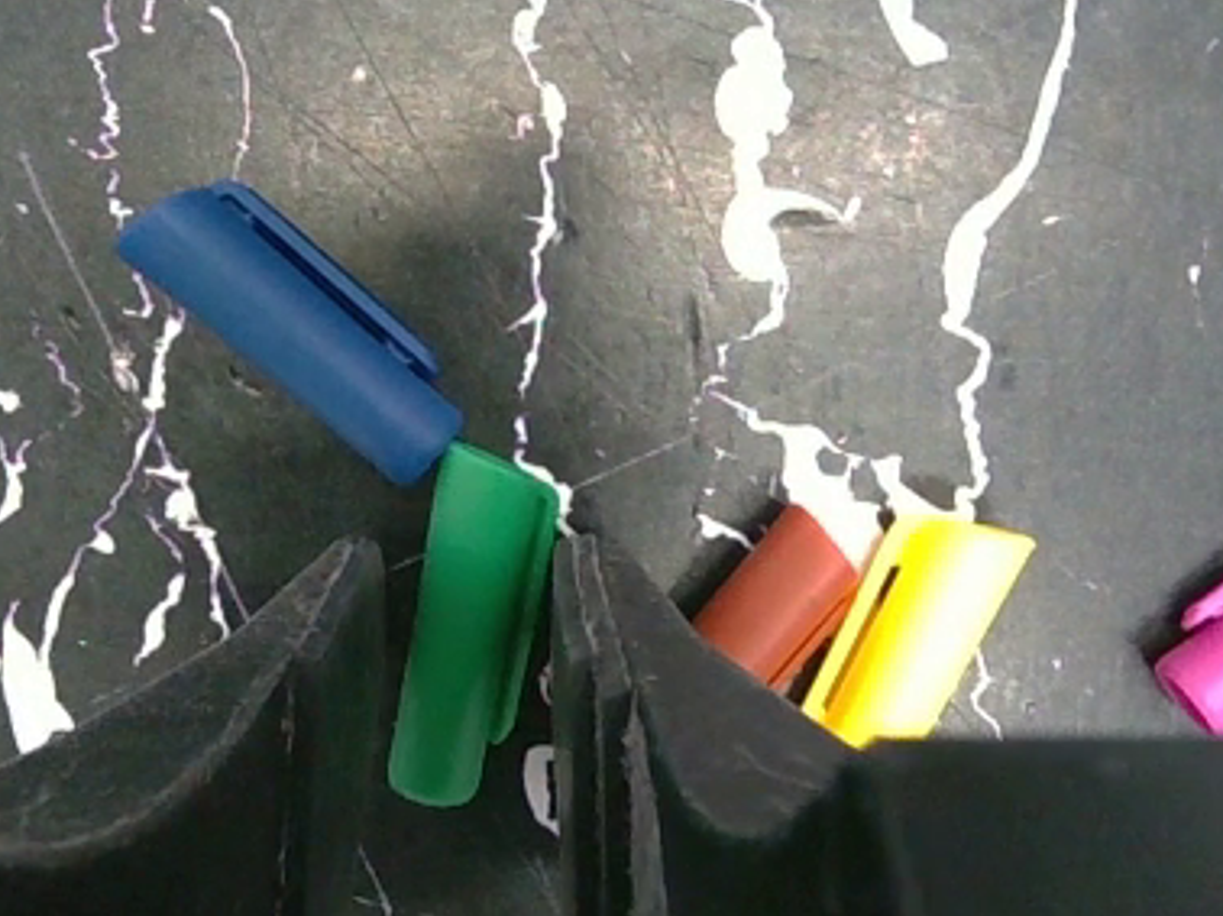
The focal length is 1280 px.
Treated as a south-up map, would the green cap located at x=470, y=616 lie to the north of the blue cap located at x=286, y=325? yes
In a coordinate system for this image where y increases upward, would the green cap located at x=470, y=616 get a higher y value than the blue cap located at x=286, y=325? no
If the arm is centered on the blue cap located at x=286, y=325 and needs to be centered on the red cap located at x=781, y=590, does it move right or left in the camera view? right
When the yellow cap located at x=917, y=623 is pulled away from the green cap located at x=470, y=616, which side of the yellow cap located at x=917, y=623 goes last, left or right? left
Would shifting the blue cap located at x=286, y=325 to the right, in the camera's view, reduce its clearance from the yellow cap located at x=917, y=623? yes
